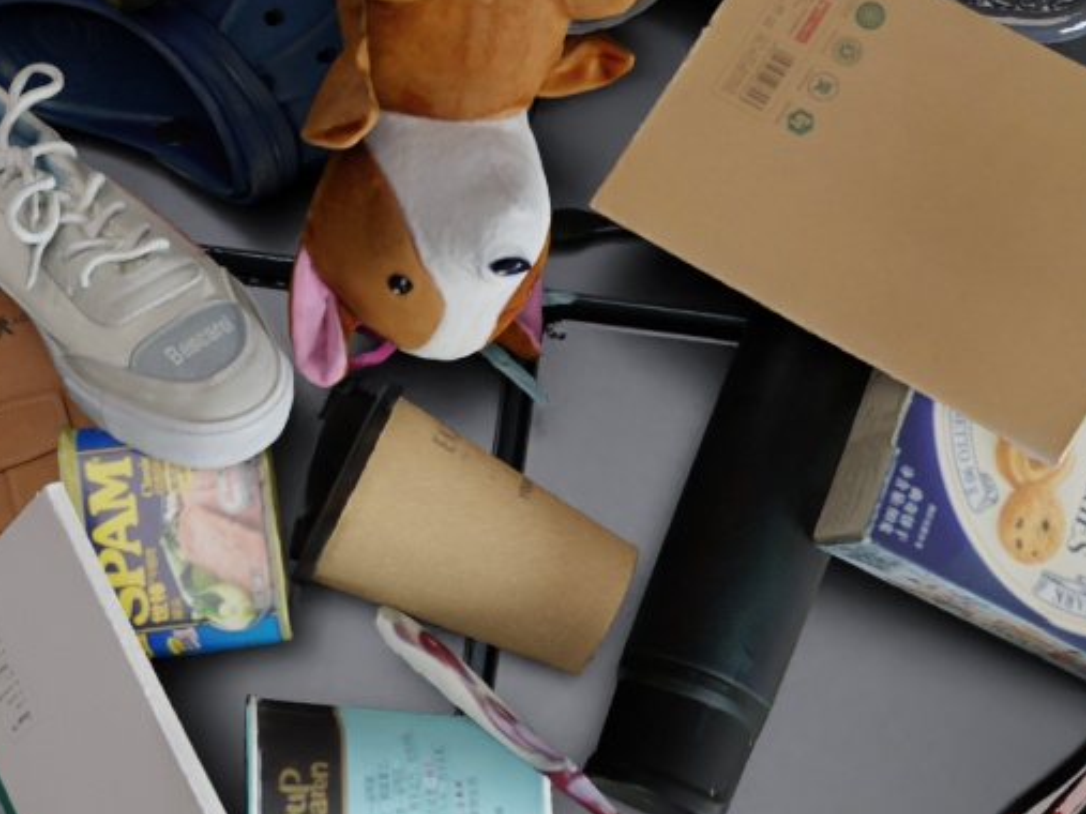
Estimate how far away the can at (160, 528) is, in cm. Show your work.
Opposite edges: (61, 479), (273, 479)
True size parallel to the image plane ≈ 8.7 cm
Apparent size = 273 − 61 = 212 px
Focal length ≈ 1970 px
Depth = focal length × true size ÷ apparent size = 1970 × 8.7 ÷ 212 = 80.8 cm
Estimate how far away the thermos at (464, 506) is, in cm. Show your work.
Opposite edges: (310, 468), (633, 580)
True size parallel to the image plane ≈ 14.2 cm
Apparent size = √((633 − 310)² + (580 − 468)²) = 342 px
Depth = focal length × true size ÷ apparent size = 1970 × 14.2 ÷ 342 = 81.8 cm
